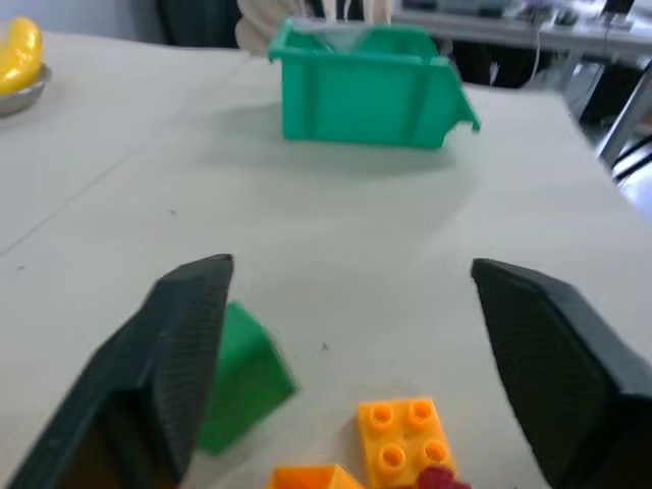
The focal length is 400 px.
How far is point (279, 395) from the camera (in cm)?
14.7
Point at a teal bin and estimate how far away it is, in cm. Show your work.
Position in the image: (411, 89)
Edge pixels: (282, 78), (462, 90)
Span in the image = √((462 − 282)² + (90 − 78)²) = 180 px
Real span ≈ 14.7 cm
Depth = focal length × real span ÷ span in the image = 400 × 14.7 ÷ 180 = 32.7 cm
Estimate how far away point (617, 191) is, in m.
0.337
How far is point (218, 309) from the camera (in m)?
0.086
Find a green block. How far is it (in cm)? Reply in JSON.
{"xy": [252, 381], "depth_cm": 13.4}
